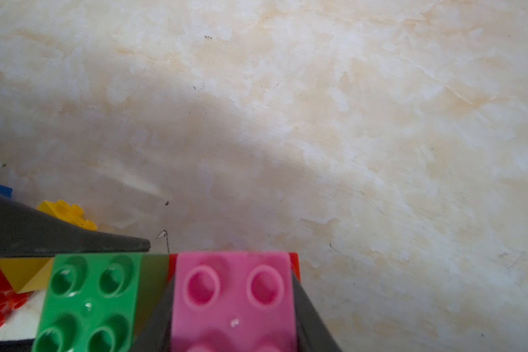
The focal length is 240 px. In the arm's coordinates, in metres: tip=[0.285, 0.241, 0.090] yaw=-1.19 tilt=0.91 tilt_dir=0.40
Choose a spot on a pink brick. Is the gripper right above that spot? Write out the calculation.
Pink brick: at (234, 321)
Going straight down, the gripper lands at: (235, 280)
Error right in the picture ≈ 0.000 m
Error up in the picture ≈ -0.008 m
Picture right, in the arm's axes = (cos(yaw), sin(yaw)) = (cos(-1.19), sin(-1.19)) = (0.372, -0.928)
Picture up, in the arm's axes = (-sin(yaw), cos(yaw)) = (0.928, 0.372)
Move = error right * picture right + error up * picture up = 0.000 * (0.372, -0.928) + (-0.008) * (0.928, 0.372) = (-0.007, -0.003) m
Target = tip + move = (0.285, 0.241) + (-0.007, -0.003) = (0.278, 0.238) m
Distance to move = sqrt((-0.007)^2 + (-0.003)^2) = 0.008 m
Lined up (within 0.02 m)? 0.008 < 0.02, so yes
